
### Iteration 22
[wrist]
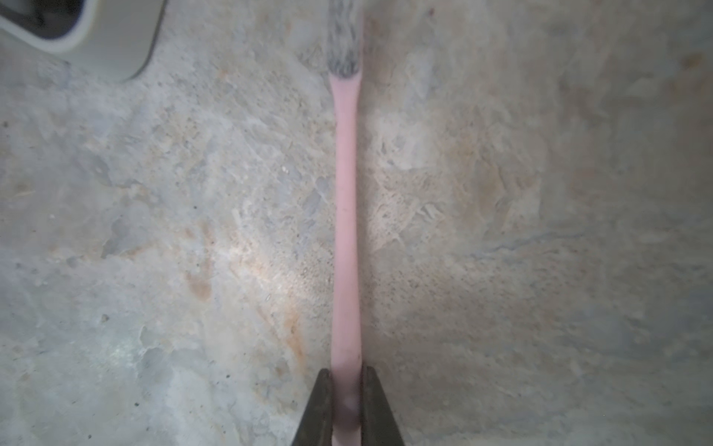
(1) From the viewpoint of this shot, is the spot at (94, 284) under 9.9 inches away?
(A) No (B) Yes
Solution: (B) Yes

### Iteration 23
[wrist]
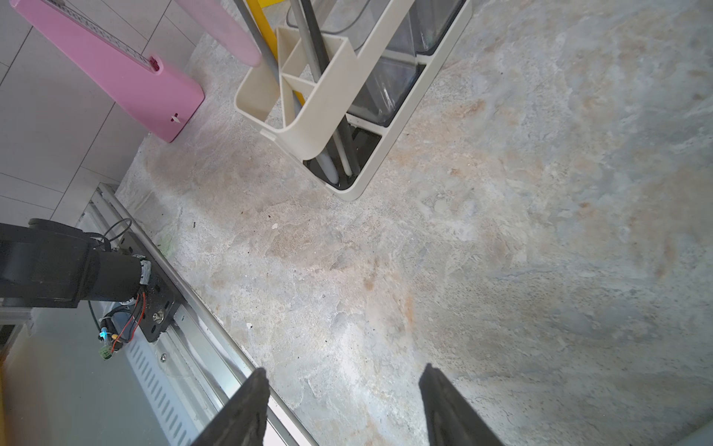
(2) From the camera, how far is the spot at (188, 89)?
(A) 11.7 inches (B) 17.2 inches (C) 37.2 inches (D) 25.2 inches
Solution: (B) 17.2 inches
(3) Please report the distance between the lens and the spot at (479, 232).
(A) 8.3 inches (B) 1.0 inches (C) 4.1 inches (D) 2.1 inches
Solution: (A) 8.3 inches

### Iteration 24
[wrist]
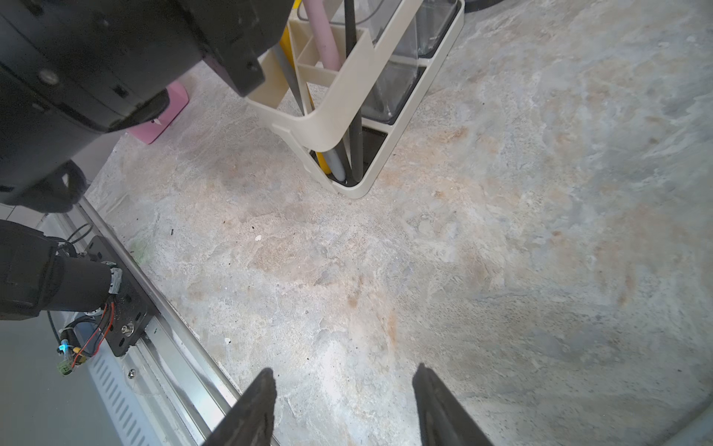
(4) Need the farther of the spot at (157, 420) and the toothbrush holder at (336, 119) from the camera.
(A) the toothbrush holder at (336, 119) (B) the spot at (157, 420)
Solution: (B) the spot at (157, 420)
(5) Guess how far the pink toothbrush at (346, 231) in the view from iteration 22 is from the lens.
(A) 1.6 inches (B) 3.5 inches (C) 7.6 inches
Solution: (B) 3.5 inches
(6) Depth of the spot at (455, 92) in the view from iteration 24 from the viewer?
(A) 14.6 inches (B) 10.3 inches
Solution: (B) 10.3 inches
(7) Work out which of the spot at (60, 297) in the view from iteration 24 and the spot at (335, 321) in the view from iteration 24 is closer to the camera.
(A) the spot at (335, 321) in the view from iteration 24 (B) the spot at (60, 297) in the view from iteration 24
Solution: (A) the spot at (335, 321) in the view from iteration 24
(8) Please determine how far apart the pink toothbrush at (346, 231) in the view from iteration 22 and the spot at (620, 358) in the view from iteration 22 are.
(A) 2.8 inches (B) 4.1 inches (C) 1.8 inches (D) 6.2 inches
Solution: (B) 4.1 inches
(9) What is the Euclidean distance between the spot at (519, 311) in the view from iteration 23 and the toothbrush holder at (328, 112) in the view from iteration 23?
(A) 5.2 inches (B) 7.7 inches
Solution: (B) 7.7 inches
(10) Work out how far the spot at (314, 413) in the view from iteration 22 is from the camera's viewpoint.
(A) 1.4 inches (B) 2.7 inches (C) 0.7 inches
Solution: (B) 2.7 inches
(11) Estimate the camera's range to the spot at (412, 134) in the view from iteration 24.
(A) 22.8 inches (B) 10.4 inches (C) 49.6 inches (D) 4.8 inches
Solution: (B) 10.4 inches
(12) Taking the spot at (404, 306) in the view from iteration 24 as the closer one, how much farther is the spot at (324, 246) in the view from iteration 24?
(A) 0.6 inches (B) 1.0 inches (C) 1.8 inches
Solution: (C) 1.8 inches
